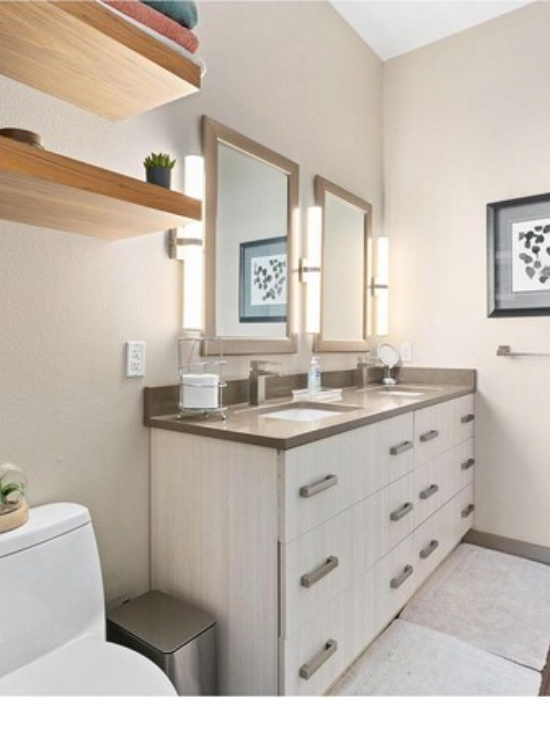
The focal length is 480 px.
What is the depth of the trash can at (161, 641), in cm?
131.1
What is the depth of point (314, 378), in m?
2.29
